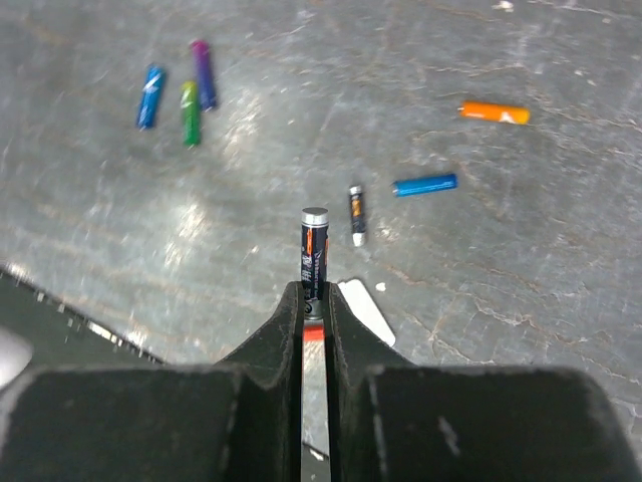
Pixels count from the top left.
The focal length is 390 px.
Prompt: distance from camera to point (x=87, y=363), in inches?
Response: 12.9

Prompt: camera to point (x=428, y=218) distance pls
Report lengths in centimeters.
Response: 28.1

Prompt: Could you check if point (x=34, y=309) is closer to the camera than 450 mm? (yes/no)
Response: yes

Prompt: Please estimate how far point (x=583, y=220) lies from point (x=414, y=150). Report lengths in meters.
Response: 0.129

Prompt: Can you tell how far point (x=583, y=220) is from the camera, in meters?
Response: 0.273

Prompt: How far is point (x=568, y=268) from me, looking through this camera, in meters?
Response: 0.281

